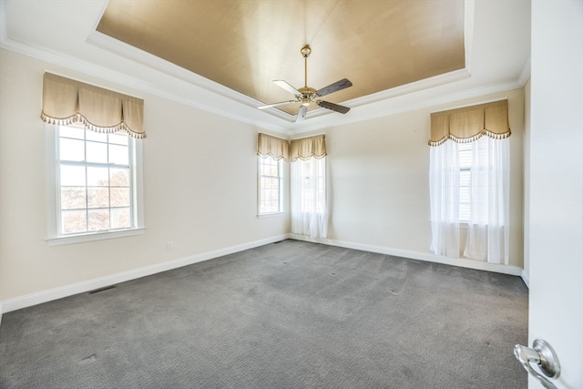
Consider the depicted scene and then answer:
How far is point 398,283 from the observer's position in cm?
320

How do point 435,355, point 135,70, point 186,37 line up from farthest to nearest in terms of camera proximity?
1. point 135,70
2. point 186,37
3. point 435,355

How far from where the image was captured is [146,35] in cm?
258

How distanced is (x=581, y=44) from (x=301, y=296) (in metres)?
2.87

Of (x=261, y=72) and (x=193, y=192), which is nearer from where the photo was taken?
(x=261, y=72)

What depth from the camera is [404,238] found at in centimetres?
438

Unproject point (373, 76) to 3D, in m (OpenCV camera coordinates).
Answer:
(1.21, -1.73, 3.50)

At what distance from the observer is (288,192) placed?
20.1ft

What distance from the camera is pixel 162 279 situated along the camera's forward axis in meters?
3.36

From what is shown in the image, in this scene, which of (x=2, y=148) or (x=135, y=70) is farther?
(x=135, y=70)

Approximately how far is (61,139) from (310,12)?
125 inches

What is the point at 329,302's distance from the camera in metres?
2.68

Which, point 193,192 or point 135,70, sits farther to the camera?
point 193,192

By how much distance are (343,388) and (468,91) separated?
14.2ft

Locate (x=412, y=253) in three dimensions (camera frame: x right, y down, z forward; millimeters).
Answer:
(2177, 1068, 4293)

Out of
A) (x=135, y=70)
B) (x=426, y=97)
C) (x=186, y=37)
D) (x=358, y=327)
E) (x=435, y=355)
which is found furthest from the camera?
(x=426, y=97)

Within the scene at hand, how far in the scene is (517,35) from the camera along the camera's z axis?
7.68 feet

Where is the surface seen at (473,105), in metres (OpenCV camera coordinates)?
(2.81, -1.38, 3.68)

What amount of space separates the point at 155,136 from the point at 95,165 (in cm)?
87

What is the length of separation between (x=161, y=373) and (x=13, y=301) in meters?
2.17

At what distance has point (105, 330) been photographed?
2.17m

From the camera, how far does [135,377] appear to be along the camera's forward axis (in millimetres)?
1634

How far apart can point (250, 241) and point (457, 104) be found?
453 centimetres
